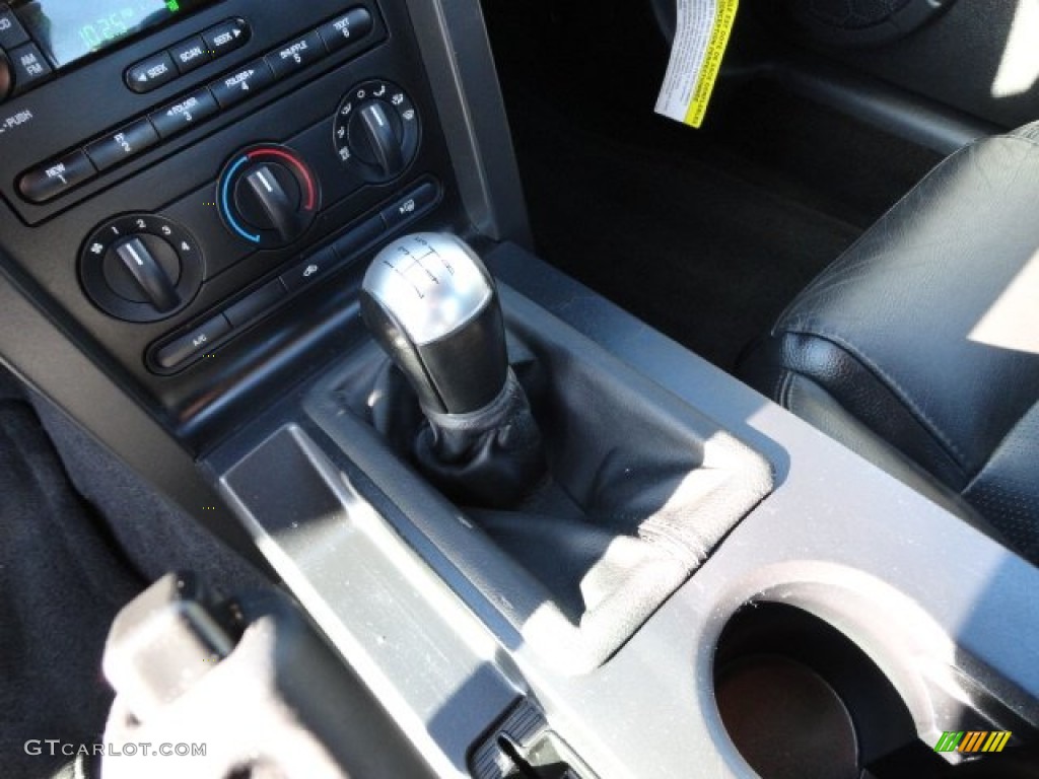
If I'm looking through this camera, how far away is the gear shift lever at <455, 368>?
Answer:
19.6 in
